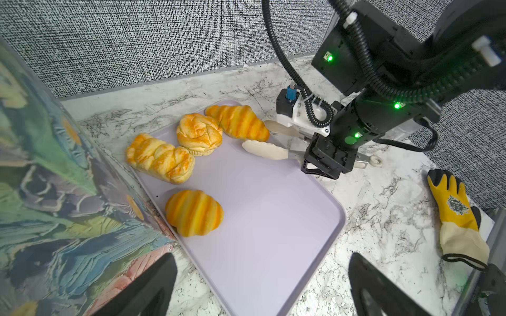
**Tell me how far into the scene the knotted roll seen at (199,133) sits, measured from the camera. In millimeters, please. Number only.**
339

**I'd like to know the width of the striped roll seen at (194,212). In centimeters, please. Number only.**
7.9

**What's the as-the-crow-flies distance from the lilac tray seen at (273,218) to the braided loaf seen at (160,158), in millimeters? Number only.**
220

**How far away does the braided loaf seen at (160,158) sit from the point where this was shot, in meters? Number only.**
0.292

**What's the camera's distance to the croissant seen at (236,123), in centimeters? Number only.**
37.1

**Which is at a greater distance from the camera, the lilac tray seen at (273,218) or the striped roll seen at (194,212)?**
lilac tray

